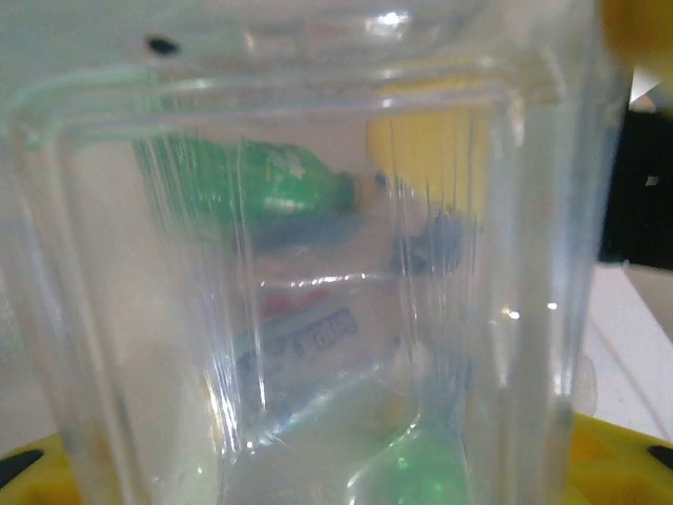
1. Check whether the distance from the camera to the spot at 5,337 is below 34 cm.
Yes.
2. At what distance from the camera does the spot at 32,412 appear? Tell me briefly.
About 20.1 cm.
3. From the spot at 32,412, how far is the spot at 644,328? Tell me briefly.
The distance is about 62.4 cm.
